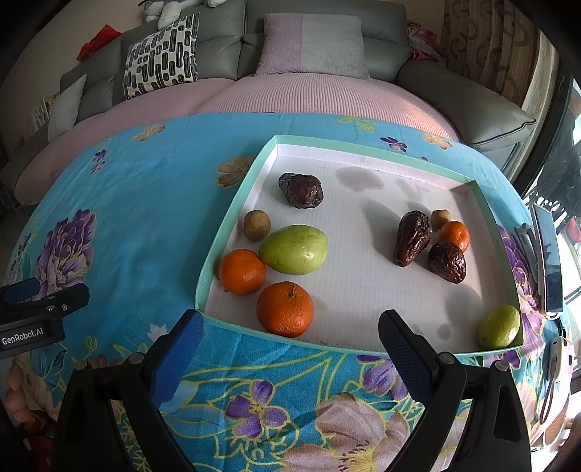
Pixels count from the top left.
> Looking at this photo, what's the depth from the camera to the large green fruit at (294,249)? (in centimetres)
15.8 cm
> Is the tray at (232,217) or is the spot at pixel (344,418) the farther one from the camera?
The tray at (232,217)
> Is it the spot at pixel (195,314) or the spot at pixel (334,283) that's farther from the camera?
The spot at pixel (334,283)
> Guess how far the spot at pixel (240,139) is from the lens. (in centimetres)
31.6 cm
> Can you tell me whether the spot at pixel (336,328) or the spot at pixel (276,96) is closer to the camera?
The spot at pixel (336,328)
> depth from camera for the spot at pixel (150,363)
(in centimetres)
5.9 cm
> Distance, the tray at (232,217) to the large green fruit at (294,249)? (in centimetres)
6.8 cm
